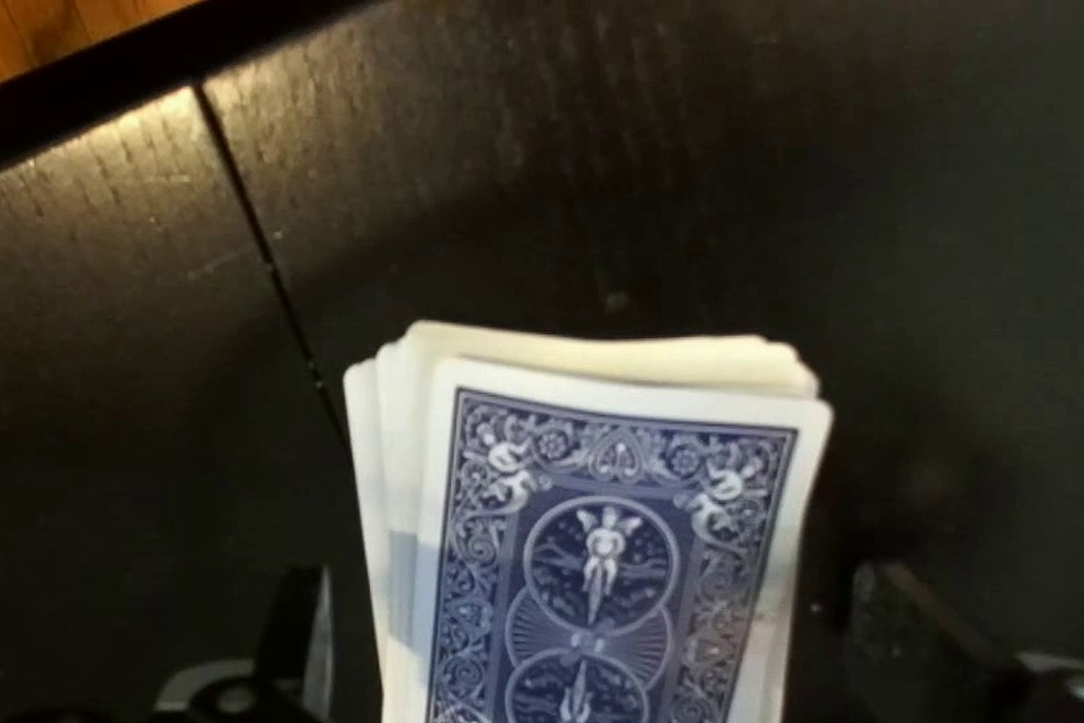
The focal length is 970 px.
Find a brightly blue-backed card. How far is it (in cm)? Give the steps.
Location: (616, 492)
Opposite edges: (415, 575), (782, 626)
Size in pixels = √((782 − 415)² + (626 − 575)²) = 371 px
True size ≈ 6.6 cm
Distance = focal length × true size / size in pixels = 970 × 6.6 / 371 = 17.3 cm
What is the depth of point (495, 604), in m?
0.180
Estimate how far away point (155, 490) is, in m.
0.188
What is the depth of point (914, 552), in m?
0.163
